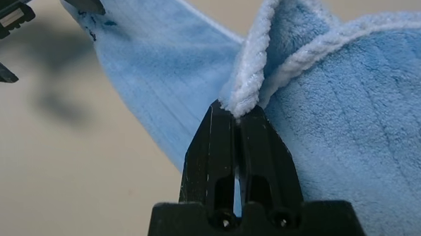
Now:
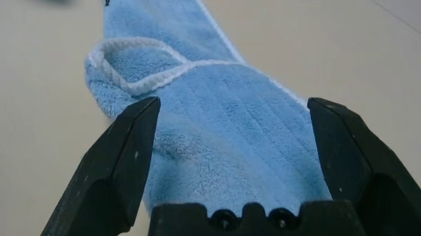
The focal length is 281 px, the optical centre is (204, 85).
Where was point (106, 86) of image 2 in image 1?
moved
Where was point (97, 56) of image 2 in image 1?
moved
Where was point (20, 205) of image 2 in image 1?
out of view
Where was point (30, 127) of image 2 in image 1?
[70, 187]
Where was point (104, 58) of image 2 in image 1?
moved
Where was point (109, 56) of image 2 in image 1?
moved
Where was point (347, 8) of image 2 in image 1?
out of view
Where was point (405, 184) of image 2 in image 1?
on the gripper
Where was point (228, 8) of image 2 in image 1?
out of view
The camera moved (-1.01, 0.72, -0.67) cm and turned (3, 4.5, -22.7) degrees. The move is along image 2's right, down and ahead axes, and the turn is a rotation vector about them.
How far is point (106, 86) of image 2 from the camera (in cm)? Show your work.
Match in image 1: it moved, so can't triangulate
Estimated depth ≈ 16.4 cm
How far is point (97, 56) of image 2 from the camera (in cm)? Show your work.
Match in image 1: it moved, so can't triangulate
Estimated depth ≈ 16.4 cm
